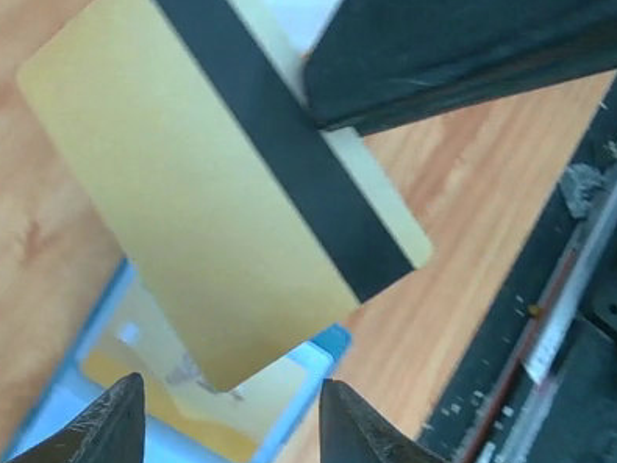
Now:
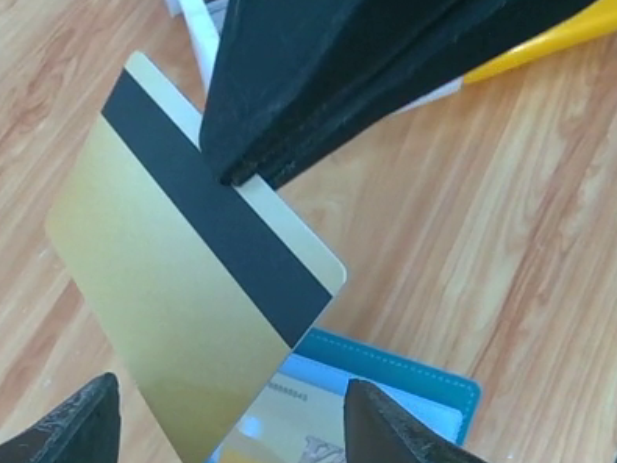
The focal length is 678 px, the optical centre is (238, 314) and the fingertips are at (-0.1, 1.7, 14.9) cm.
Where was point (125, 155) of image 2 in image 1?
[166, 39]
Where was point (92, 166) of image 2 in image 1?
[110, 32]
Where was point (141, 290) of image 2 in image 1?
[174, 198]
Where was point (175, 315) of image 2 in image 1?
[221, 237]
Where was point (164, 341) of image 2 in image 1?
[201, 262]
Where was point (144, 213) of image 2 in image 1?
[191, 116]
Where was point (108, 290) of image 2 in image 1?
[121, 184]
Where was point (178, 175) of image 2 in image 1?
[245, 91]
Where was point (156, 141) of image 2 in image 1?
[219, 40]
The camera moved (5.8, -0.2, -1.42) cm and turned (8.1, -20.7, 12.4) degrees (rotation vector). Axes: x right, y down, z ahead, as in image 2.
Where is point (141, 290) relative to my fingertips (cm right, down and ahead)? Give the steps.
In image 1: (174, 198)
Lens distortion: small
With the camera's turn undone = (174, 198) rotated by (-8.1, 20.7, -12.4) degrees = (407, 283)
Disparity in x = 407 - 141 = 266 px
Pixels from centre = 407 - 238 = 169 px
Depth = (focal length * move right - pixels from centre * move ahead) / disparity = (678 * 5.8 - 169 * (-1.42)) / 266 = (3932.4 - (-239.98)) / 266 = 4172.38 / 266 = 15.7 cm
Right of the camera = (x - centre x) * depth / focal length = (141 - 238) * 15.7 / 678 = -2.2 cm
Down from the camera = (y - centre y) * depth / focal length = (290 - 314) * 15.7 / 678 = -0.6 cm
Offset = (right, down, depth) - fingertips = (-2.2, -0.6, 15.7) - (-0.1, 1.7, 14.9) = (-2.1, -2.3, 0.8) cm
If I closed now, would that point be between the fingertips? no
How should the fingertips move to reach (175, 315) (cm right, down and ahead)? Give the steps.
In image 1: (221, 237)
Lens distortion: small
With the camera's turn undone = (221, 237) rotated by (-8.1, 20.7, -12.4) degrees = (466, 310)
Disparity in x = 466 - 175 = 291 px
Pixels from centre = 466 - 238 = 228 px
Depth = (focal length * move right - pixels from centre * move ahead) / disparity = (678 * 5.8 - 228 * (-1.42)) / 291 = (3932.4 - (-323.76)) / 291 = 4256.16 / 291 = 14.6 cm
Right of the camera = (x - centre x) * depth / focal length = (175 - 238) * 14.6 / 678 = -1.4 cm
Down from the camera = (y - centre y) * depth / focal length = (315 - 314) * 14.6 / 678 = 0.0 cm
Offset = (right, down, depth) - fingertips = (-1.4, 0.0, 14.6) - (-0.1, 1.7, 14.9) = (-1.3, -1.7, -0.3) cm
If I closed now, would that point be between the fingertips? maybe
